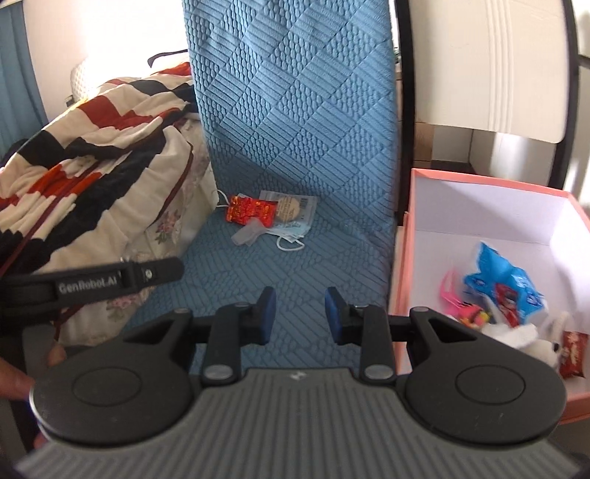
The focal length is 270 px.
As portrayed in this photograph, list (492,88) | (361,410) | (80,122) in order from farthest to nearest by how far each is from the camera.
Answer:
(80,122)
(492,88)
(361,410)

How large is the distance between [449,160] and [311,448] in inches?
60.14

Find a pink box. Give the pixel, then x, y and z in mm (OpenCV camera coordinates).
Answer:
[479,217], at (308, -20, 390)

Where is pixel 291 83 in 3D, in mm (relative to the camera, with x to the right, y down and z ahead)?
(-12, -237, 397)

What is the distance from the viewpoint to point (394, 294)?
0.36 metres

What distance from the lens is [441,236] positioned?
1.402 feet

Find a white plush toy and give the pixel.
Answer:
[531, 341]

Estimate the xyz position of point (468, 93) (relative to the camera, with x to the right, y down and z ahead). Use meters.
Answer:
(0.265, -0.214, 0.325)

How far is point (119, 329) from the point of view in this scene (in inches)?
14.03

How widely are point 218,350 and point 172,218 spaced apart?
1.574ft

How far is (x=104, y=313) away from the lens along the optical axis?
0.34 meters

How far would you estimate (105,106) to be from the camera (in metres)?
0.56

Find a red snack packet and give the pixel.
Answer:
(250, 211)

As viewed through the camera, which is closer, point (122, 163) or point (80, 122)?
point (122, 163)

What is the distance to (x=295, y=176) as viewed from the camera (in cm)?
50.6

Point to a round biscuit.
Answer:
[290,207]

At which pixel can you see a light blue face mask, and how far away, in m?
[288, 236], 0.486 m

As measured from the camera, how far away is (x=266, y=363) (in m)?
0.30

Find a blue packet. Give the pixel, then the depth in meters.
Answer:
[505,284], 0.269 meters

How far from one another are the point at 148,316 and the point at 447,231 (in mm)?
527

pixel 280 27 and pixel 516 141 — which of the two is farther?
pixel 516 141

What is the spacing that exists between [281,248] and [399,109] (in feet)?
0.98

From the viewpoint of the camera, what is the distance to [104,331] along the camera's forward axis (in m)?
0.34
